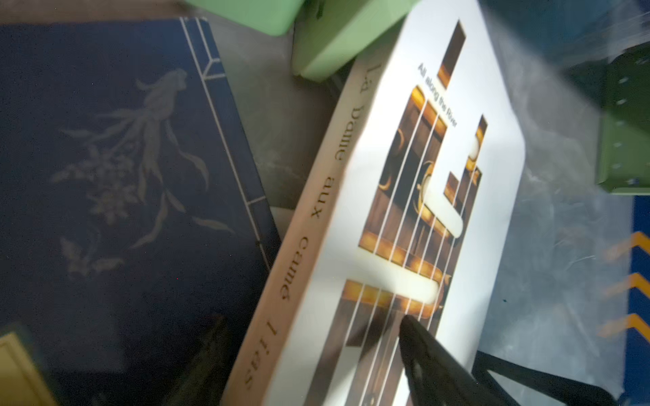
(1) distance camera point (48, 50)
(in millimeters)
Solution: 71 mm
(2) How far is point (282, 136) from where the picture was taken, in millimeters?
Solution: 118 mm
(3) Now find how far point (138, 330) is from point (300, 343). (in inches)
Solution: 2.4 in
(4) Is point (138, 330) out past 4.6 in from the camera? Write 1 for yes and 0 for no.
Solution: 0
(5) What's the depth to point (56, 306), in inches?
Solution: 2.8 in
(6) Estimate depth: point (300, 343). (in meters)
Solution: 0.070 m
